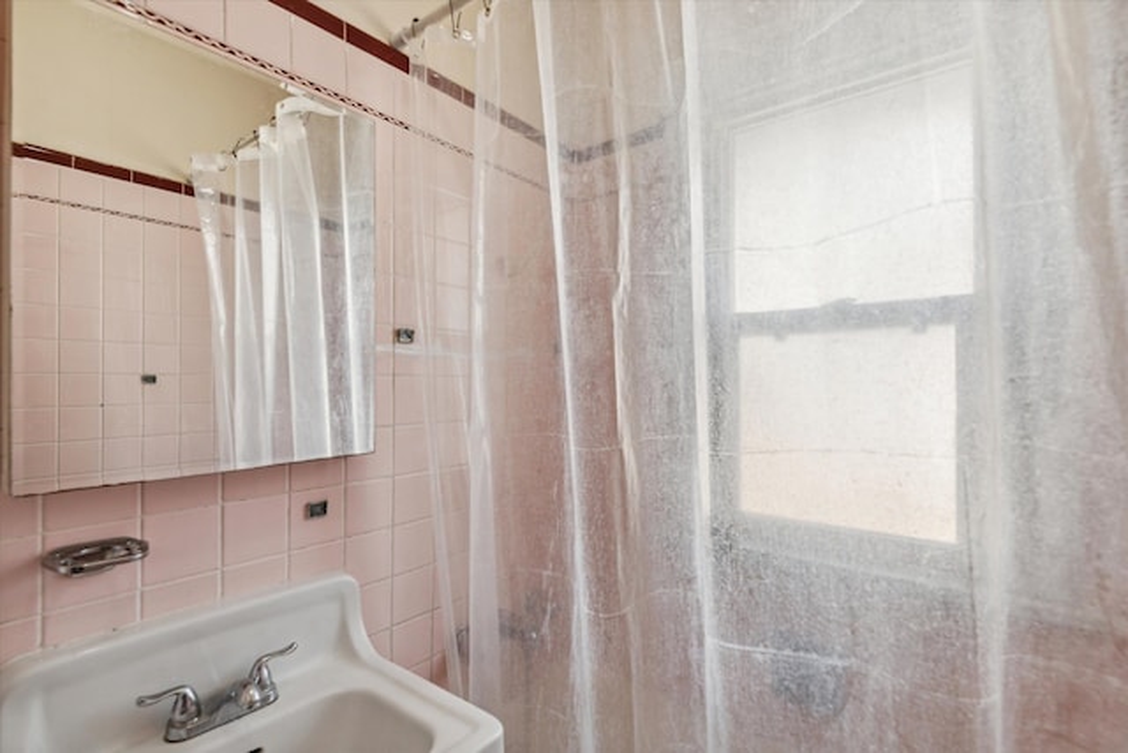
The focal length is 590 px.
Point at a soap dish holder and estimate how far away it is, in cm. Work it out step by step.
Location: (94, 556)
Edge pixels: (43, 565), (147, 547)
Size in pixels = √((147 - 43)² + (565 - 547)²) = 106 px
True size ≈ 12.9 cm
Depth = focal length · true size / size in pixels = 590 · 12.9 / 106 = 71.8 cm
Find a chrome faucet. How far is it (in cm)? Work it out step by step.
Location: (221, 702)
Edge pixels: (164, 727), (296, 649)
Size in pixels = √((296 - 164)² + (727 - 649)²) = 153 px
True size ≈ 20.9 cm
Depth = focal length · true size / size in pixels = 590 · 20.9 / 153 = 80.6 cm
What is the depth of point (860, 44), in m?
0.662
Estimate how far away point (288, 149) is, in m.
0.946
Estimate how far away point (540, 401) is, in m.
0.945
